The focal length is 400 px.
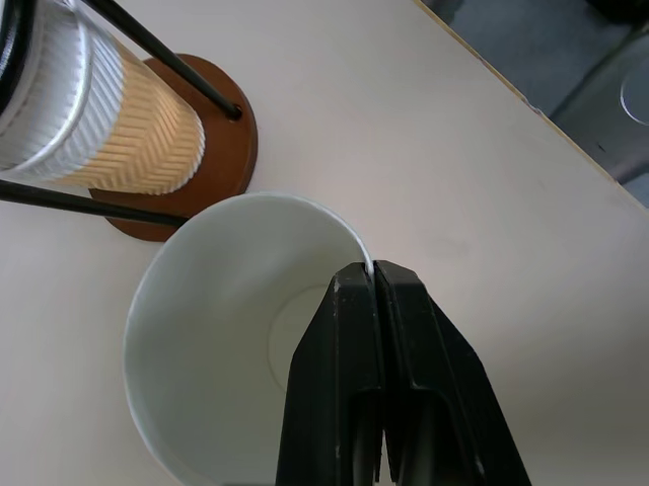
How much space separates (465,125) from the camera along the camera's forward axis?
0.639 feet

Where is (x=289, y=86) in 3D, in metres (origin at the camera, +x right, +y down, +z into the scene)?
(-0.019, -0.085, 0.214)

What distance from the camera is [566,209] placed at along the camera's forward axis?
0.182 m

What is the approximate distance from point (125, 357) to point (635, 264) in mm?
202

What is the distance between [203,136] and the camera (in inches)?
8.36

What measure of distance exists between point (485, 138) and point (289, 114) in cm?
10.0

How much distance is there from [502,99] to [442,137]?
3.3 cm

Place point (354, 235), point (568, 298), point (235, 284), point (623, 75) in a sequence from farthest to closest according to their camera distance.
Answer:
1. point (623, 75)
2. point (568, 298)
3. point (235, 284)
4. point (354, 235)

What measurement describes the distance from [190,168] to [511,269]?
168 millimetres

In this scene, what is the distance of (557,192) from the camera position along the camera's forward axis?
184mm

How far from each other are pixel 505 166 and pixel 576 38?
93.8 centimetres

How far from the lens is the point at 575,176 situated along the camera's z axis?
182 millimetres

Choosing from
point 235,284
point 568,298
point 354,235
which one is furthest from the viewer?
point 568,298

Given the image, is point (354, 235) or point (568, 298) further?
point (568, 298)

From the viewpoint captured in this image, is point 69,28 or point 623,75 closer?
point 69,28

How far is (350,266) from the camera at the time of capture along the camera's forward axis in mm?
92

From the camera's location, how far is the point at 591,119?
30.5 centimetres

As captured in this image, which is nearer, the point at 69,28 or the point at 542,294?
the point at 69,28

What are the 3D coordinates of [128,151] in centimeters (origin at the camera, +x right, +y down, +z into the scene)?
(-8.0, -3.8, 16.1)

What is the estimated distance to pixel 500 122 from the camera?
0.628 feet

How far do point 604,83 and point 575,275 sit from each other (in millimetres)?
197

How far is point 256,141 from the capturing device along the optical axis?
215mm

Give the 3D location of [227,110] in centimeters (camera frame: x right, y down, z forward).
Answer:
(-5.0, -7.0, 20.6)
